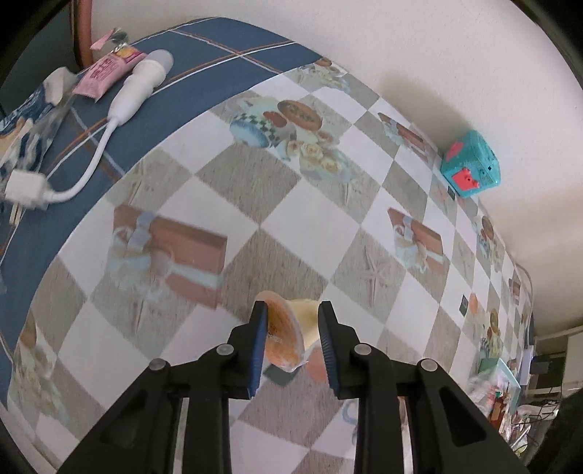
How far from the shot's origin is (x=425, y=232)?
0.224 m

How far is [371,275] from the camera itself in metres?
0.182

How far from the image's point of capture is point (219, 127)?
173mm

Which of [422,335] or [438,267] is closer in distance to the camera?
[422,335]

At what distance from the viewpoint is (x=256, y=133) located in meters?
0.183

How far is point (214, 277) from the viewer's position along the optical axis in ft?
0.463

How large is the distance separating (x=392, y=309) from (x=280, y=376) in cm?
11.2

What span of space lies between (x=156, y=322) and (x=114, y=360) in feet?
0.149

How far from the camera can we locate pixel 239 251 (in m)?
0.151

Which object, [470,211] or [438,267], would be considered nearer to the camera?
[438,267]

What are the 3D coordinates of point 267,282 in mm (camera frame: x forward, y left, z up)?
(152, 16, -22)

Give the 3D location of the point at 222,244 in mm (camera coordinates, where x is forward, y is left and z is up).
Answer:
(149, 47, 4)

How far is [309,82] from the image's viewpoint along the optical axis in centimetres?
23.7

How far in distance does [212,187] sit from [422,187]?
24.9cm

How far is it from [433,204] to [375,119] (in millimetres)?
141

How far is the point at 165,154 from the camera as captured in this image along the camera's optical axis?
150 millimetres

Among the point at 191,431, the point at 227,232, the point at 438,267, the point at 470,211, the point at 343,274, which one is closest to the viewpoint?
the point at 191,431
